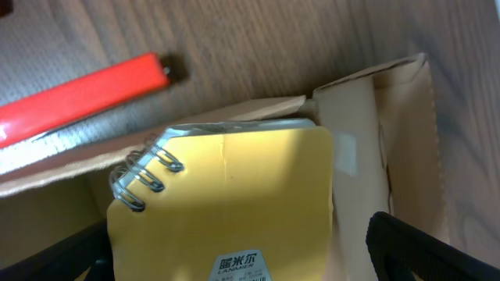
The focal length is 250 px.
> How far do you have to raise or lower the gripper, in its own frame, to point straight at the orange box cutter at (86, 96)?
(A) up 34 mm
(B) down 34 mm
(A) up 34 mm
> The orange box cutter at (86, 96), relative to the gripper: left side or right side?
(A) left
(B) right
(A) left
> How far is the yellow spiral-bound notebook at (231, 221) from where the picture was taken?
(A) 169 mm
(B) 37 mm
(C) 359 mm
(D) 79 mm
(D) 79 mm
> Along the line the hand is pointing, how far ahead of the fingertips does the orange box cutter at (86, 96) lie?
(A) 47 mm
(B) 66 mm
(B) 66 mm
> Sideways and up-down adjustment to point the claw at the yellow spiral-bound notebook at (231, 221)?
Left 5 mm / up 15 mm
